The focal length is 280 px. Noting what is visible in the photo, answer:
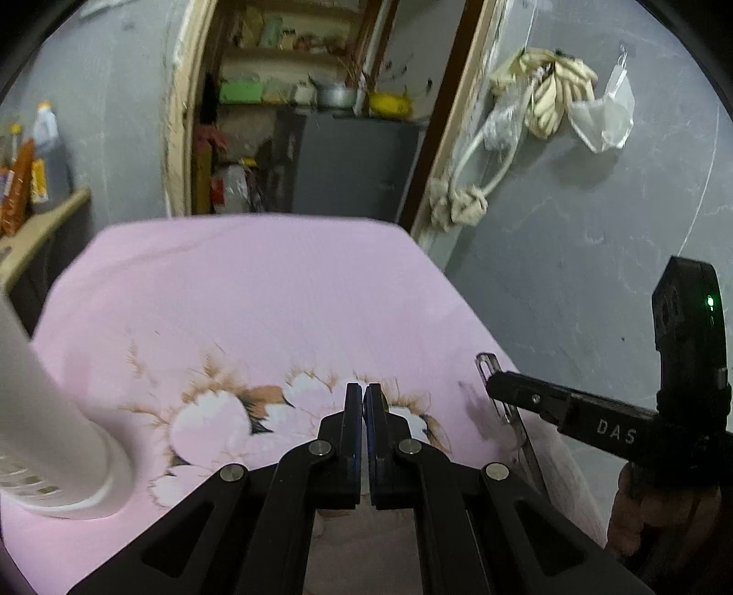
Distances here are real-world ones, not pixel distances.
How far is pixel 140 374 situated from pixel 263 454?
0.10m

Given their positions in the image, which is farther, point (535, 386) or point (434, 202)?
point (434, 202)

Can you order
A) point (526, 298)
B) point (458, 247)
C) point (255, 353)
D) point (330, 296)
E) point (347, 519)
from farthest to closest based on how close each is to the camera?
point (458, 247), point (526, 298), point (330, 296), point (255, 353), point (347, 519)

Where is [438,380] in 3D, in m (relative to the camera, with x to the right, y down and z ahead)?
(0.060, 0.048, 0.214)

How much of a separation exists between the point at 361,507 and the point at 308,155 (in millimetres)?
1005

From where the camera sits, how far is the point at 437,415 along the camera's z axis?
18.9 cm

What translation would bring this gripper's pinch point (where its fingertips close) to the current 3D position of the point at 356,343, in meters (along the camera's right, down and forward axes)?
(-0.004, -0.015, 0.090)

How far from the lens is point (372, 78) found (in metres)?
1.23

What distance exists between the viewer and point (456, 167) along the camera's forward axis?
0.56 metres

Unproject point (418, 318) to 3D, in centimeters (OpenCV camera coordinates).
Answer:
(5.4, 0.0, 26.5)

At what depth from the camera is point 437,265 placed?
0.94 metres

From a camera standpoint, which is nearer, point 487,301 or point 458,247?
point 487,301

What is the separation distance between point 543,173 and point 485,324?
478 millimetres

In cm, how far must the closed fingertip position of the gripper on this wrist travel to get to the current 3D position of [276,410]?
6.3

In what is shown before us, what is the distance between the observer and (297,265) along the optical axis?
0.908ft

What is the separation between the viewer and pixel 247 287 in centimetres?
23.4

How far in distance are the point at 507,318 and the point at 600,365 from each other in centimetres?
31.0

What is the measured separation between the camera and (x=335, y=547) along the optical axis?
0.11 meters

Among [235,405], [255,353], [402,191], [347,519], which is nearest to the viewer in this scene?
[347,519]

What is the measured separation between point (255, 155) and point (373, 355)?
5.274ft

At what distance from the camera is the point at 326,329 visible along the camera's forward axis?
224mm

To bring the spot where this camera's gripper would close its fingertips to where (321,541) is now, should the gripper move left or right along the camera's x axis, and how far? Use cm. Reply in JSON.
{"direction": "left", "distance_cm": 2.0}

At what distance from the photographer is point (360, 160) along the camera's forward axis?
0.95 meters

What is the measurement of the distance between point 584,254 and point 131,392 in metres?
0.77

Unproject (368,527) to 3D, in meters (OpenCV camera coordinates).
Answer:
(0.003, 0.109, 0.119)

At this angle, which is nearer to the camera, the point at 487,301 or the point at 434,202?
the point at 434,202

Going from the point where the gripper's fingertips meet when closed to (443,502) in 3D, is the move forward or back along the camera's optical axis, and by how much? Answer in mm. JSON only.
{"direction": "back", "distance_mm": 76}
